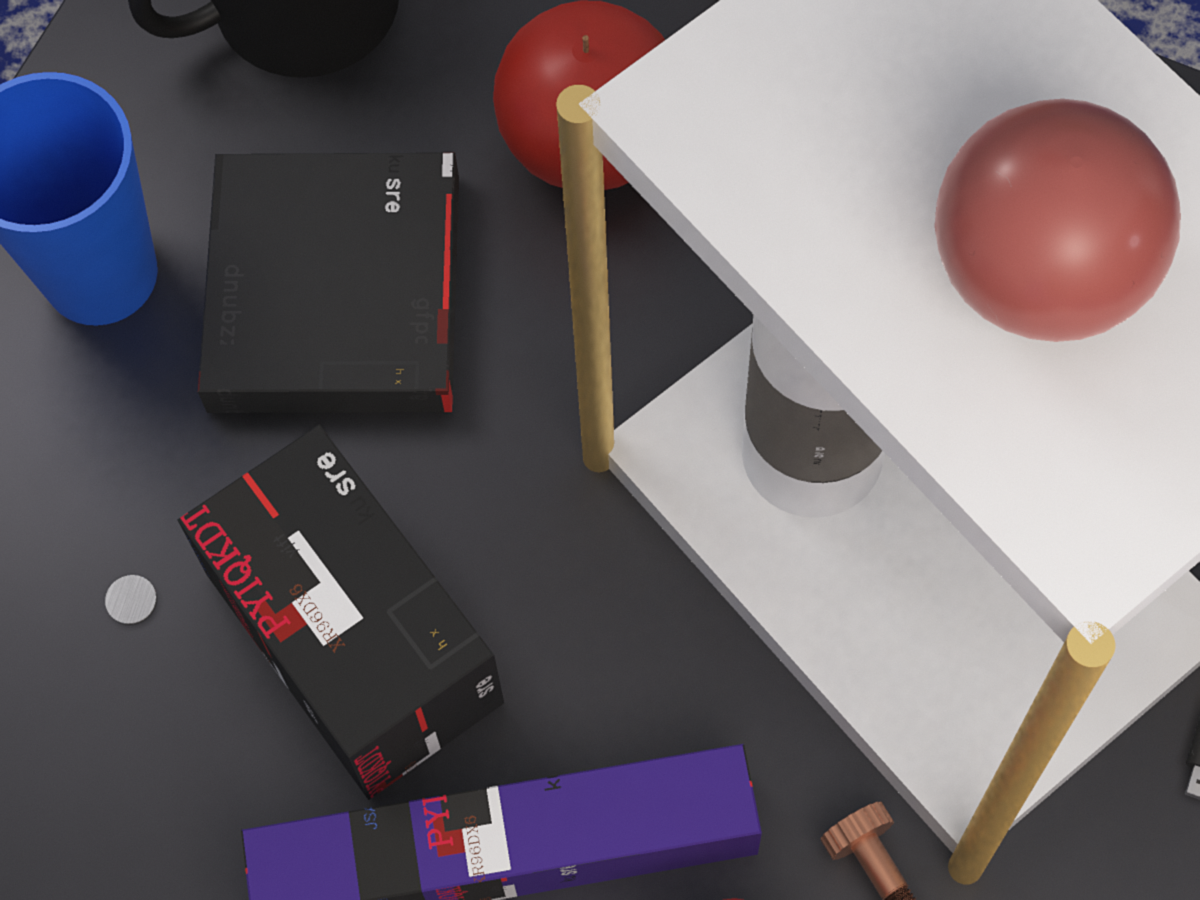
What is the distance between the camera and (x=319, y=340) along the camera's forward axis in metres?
1.033

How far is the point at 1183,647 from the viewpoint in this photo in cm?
98.2

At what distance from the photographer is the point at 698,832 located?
3.066 feet

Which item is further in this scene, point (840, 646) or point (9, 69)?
point (9, 69)

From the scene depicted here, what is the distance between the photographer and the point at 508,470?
1035 mm

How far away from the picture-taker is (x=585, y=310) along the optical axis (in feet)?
2.899

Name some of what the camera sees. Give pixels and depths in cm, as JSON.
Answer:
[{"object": "box", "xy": [516, 835], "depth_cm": 93.6}, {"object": "ball", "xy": [1058, 220], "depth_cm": 66.5}]

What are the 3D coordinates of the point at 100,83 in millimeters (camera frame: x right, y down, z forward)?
(-231, -169, 1112)

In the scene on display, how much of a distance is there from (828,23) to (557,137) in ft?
0.903

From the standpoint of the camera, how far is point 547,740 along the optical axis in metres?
0.990

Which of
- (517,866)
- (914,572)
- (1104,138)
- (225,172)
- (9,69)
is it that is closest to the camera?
(1104,138)

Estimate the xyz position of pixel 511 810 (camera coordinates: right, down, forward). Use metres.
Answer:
(-0.035, 0.141, 0.939)

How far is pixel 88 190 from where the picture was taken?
1.056 m

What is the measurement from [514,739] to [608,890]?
7.4 centimetres

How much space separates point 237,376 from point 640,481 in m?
0.178

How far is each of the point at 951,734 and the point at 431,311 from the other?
28.5 centimetres

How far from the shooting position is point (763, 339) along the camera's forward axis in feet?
2.901

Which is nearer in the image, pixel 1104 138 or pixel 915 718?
pixel 1104 138
